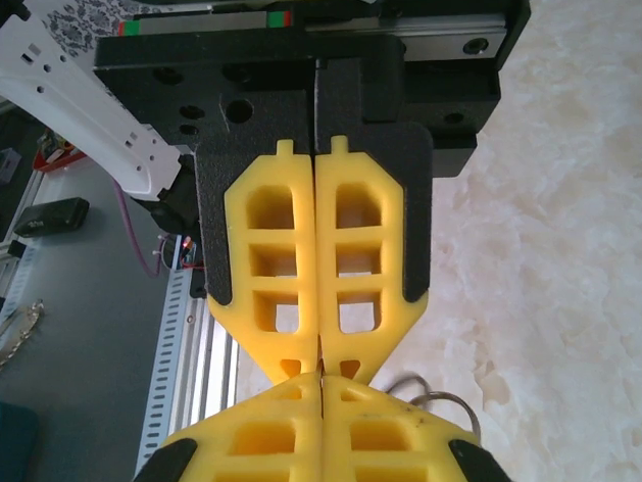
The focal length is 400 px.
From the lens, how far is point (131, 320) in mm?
582

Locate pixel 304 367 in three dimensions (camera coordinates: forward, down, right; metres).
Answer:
(0.094, 0.029, -0.004)

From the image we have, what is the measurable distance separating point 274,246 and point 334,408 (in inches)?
1.46

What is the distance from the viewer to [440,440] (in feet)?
0.21

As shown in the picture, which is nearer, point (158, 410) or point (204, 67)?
point (204, 67)

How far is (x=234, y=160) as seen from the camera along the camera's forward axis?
0.292 ft

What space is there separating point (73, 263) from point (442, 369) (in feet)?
2.08

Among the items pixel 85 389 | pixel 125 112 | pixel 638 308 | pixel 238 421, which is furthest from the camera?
pixel 85 389

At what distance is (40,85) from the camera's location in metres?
0.33

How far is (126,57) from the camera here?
0.09 metres

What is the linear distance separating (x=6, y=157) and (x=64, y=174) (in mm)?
2285

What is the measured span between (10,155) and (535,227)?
10.382ft

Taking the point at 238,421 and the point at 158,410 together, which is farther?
the point at 158,410

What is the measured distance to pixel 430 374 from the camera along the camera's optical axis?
15.47 inches

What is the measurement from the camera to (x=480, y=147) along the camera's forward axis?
49.2cm

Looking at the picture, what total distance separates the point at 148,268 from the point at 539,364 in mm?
530

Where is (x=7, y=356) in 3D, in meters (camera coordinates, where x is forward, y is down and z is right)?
(0.644, 0.188, -0.507)

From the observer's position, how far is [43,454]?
529 mm

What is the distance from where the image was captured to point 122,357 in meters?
0.55

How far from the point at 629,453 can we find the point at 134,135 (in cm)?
52.4

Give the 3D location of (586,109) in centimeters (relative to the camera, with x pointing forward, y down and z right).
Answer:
(46.1, -15.2, 30.8)

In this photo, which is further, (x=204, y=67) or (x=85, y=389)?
(x=85, y=389)

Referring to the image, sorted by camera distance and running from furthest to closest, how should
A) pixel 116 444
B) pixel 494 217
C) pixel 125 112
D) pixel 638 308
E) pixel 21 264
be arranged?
pixel 21 264 → pixel 116 444 → pixel 494 217 → pixel 125 112 → pixel 638 308
